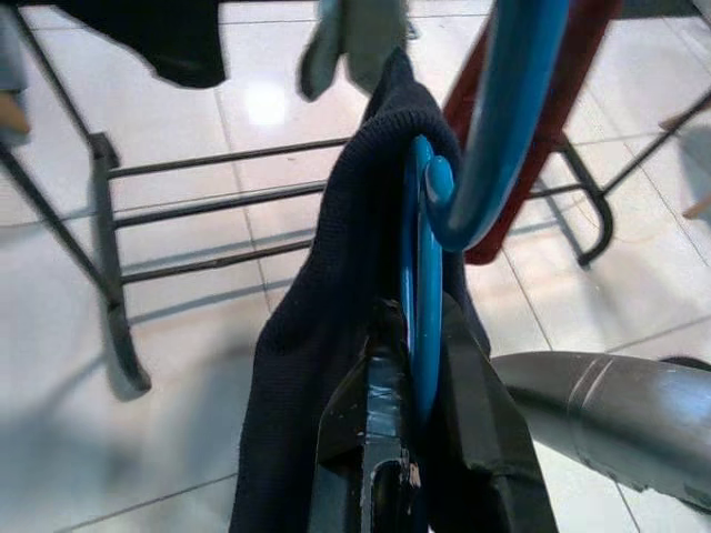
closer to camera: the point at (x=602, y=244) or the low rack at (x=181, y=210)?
low rack at (x=181, y=210)
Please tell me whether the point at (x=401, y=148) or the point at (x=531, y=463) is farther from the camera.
point at (x=401, y=148)
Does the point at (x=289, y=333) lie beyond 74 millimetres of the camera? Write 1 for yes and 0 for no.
1
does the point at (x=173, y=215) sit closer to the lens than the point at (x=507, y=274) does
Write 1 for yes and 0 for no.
1
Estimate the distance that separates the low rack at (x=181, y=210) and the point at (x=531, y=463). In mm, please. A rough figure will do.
825
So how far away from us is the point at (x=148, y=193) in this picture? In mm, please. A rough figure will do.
853
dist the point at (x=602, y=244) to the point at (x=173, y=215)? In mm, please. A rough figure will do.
876
